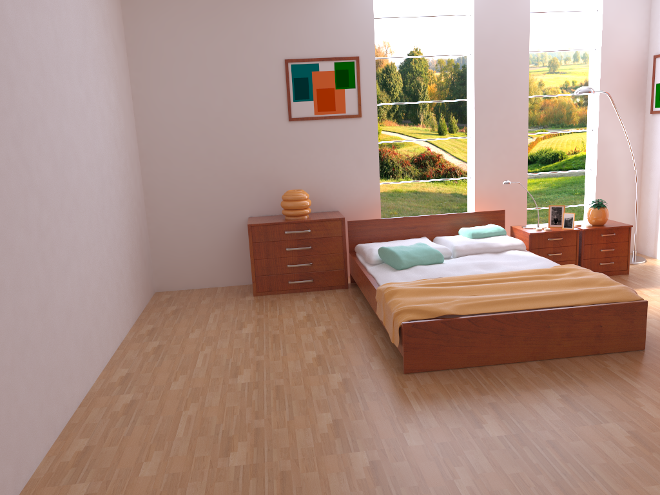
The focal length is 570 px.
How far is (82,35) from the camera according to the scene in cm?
355

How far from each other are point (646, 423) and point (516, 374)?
2.25 ft

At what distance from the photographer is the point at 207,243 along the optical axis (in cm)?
512

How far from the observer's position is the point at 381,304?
144 inches

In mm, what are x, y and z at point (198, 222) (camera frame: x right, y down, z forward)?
(-1170, -226, 5073)

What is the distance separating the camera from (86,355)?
3.18 meters

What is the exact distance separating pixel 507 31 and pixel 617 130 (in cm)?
142

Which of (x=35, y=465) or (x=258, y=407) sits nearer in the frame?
(x=35, y=465)

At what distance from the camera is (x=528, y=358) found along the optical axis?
323cm

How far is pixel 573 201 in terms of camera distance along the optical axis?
725 centimetres

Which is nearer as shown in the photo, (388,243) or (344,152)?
(388,243)

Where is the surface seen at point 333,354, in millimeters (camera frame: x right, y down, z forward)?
(22, 654, 3503)

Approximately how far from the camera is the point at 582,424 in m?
2.55

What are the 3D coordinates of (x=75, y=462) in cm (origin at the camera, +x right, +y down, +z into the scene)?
(-110, 93, 247)

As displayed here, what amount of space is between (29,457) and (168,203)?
9.60 feet

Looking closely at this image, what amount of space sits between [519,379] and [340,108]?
292 centimetres

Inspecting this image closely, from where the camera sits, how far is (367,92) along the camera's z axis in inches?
198

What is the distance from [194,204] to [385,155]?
9.91 ft

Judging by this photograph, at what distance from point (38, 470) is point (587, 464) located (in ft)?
7.41

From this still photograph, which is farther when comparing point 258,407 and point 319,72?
point 319,72

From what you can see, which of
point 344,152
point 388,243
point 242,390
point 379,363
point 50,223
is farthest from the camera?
point 344,152

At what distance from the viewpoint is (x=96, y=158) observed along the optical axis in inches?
144

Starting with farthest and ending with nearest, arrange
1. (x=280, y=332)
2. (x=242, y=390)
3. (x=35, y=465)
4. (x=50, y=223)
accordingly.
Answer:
(x=280, y=332)
(x=242, y=390)
(x=50, y=223)
(x=35, y=465)
